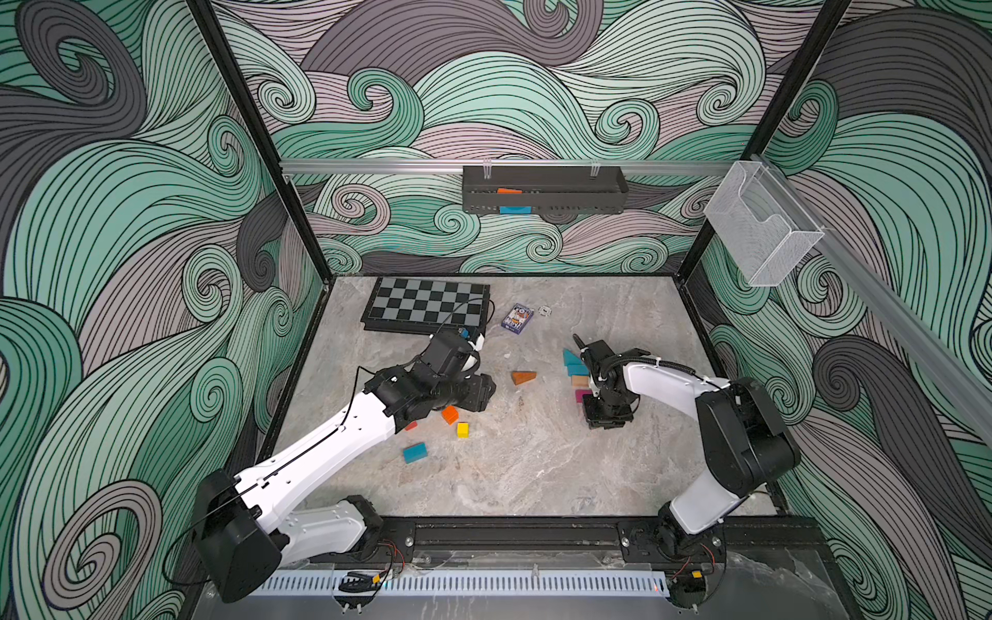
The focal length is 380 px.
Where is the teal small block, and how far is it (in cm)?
(417, 451), 87.1 cm
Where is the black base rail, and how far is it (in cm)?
(759, 541), 76.2 cm
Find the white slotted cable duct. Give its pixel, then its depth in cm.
(331, 584), 70.9 cm
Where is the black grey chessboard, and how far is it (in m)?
(398, 305), 1.107 m
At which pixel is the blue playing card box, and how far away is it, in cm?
(518, 319), 109.7 cm
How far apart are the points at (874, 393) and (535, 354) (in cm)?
67.2
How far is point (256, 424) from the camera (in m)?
0.912
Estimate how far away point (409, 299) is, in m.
1.122
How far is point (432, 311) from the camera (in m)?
1.093
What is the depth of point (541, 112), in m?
0.886
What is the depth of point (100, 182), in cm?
54.4
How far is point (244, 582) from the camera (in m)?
0.408
